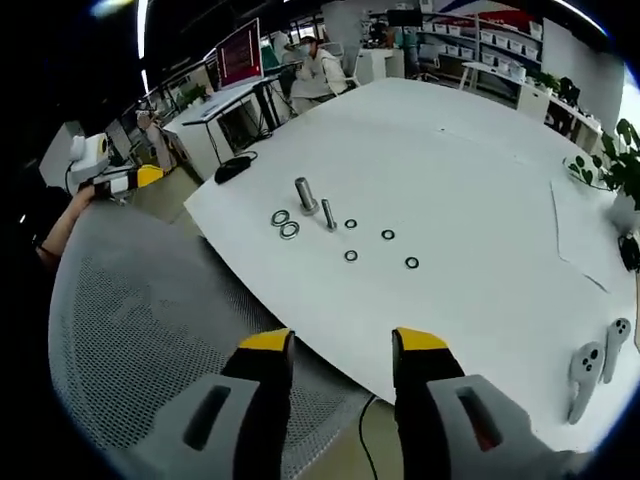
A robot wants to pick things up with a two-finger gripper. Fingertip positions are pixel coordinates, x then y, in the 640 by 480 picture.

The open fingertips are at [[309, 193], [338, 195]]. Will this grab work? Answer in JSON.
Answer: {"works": false, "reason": "misses"}

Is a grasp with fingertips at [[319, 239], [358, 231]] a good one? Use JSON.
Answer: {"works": false, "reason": "misses"}

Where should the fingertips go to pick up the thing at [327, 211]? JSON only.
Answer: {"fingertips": [[313, 213], [345, 217]]}

